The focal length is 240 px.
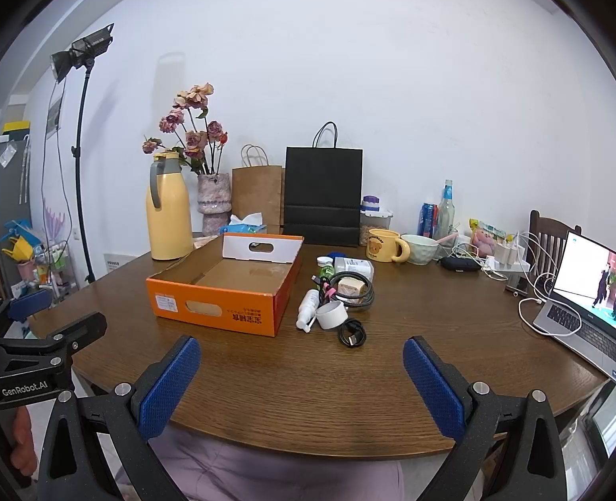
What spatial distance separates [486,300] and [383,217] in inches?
16.70

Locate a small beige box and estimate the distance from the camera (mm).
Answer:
(351, 289), 424 mm

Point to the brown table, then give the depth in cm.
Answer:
(306, 385), 25.0 cm

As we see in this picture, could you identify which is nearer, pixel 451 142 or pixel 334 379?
pixel 334 379

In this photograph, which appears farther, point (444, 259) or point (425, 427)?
point (444, 259)

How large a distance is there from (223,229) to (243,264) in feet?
0.751

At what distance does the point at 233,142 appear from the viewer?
0.858 metres

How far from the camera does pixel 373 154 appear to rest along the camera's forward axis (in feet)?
2.677

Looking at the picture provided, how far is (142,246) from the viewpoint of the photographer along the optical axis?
1.051 m

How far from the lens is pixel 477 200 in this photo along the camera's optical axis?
2.615 feet

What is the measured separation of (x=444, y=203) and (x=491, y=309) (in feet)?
1.617

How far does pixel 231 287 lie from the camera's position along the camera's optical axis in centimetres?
47.8

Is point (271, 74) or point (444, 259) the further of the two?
point (271, 74)

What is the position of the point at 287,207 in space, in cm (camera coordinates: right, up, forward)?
(-6.5, 14.3, 79.5)

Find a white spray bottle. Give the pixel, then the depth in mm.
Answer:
(308, 309), 370 mm

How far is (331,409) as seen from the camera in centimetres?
21.6

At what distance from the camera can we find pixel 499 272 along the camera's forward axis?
612 mm

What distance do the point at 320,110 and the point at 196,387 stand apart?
0.890 m

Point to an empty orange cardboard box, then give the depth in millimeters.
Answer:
(218, 309), 327 millimeters

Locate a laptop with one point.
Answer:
(591, 297)

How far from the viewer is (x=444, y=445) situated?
0.508 ft

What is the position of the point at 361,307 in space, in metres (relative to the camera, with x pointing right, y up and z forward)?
(0.097, -0.102, 0.425)

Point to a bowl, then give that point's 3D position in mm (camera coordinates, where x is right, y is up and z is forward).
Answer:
(419, 250), at (310, 4, 631)
